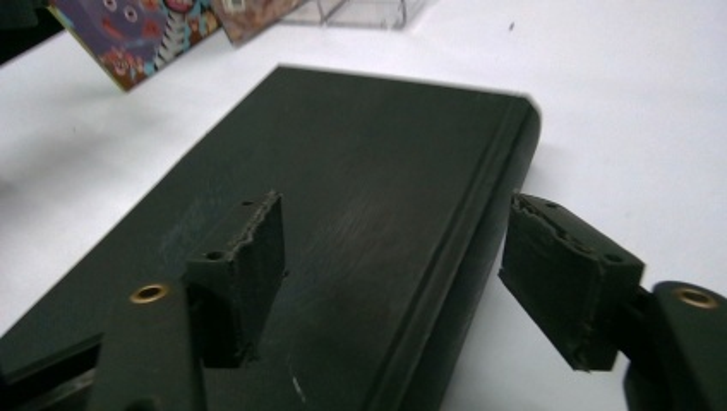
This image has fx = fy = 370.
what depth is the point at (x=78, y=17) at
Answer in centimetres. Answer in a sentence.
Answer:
The estimated depth of the point at (x=78, y=17) from the camera is 29.1 centimetres.
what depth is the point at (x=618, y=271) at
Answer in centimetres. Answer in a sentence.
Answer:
The estimated depth of the point at (x=618, y=271) from the camera is 6.5 centimetres.
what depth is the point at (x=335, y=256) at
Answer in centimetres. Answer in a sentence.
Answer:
The estimated depth of the point at (x=335, y=256) from the camera is 13.0 centimetres.
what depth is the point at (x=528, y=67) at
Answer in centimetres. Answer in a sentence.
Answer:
The estimated depth of the point at (x=528, y=67) from the camera is 23.6 centimetres.
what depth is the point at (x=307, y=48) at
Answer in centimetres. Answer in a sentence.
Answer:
The estimated depth of the point at (x=307, y=48) from the camera is 31.1 centimetres.
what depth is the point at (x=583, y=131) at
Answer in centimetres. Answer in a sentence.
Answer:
The estimated depth of the point at (x=583, y=131) from the camera is 19.4 centimetres.
